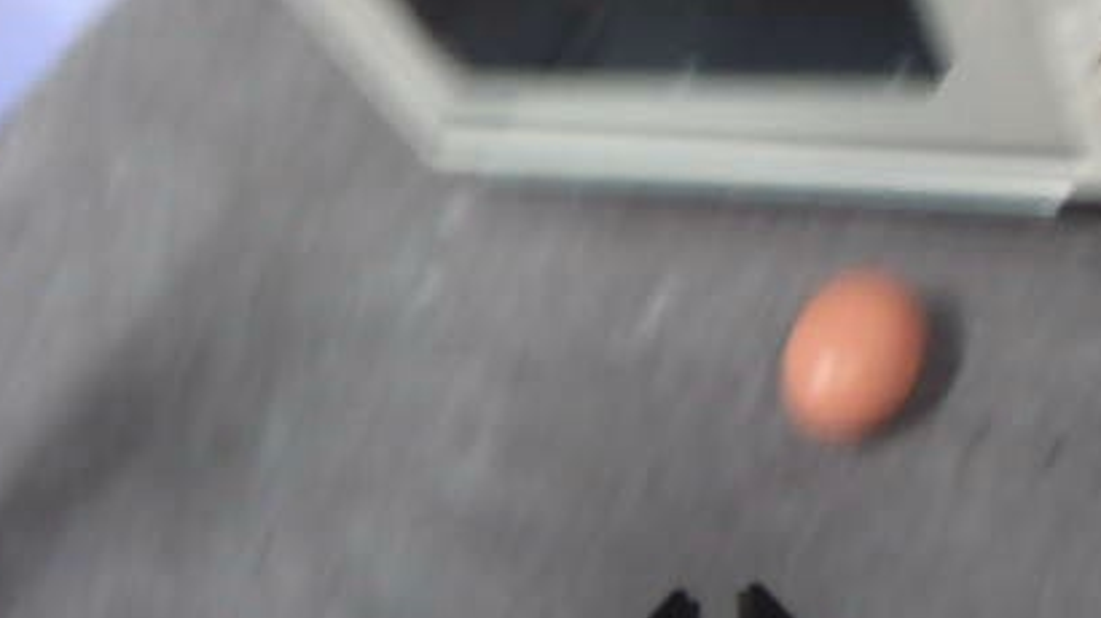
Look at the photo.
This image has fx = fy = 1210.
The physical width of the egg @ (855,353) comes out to 4.3cm.
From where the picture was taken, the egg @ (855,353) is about 37.6cm away.
